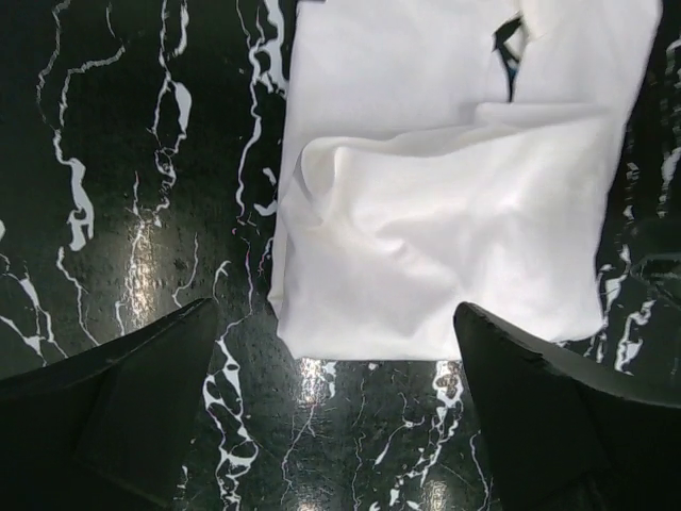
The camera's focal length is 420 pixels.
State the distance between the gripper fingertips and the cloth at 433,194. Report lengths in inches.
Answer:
5.5 inches from the fingertips.
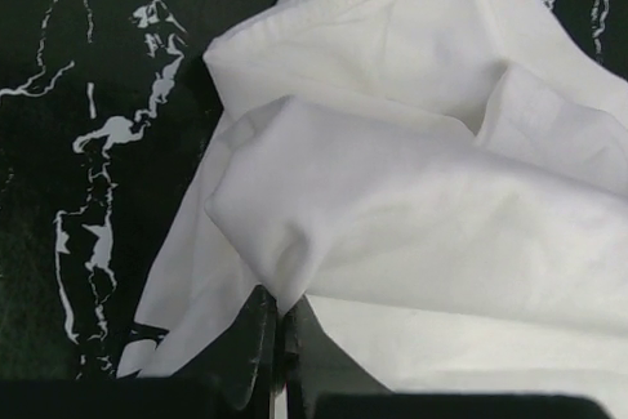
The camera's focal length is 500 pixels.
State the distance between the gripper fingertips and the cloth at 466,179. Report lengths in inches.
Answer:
2.8 inches from the fingertips.
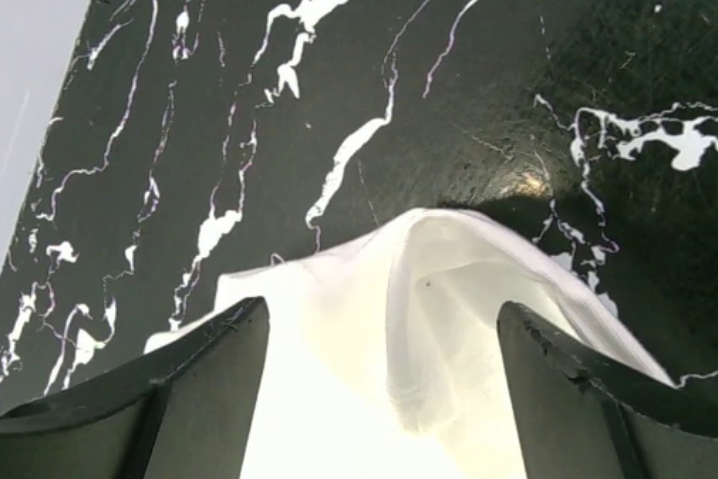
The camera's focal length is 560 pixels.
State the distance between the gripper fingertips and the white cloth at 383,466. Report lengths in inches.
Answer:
2.8 inches from the fingertips.
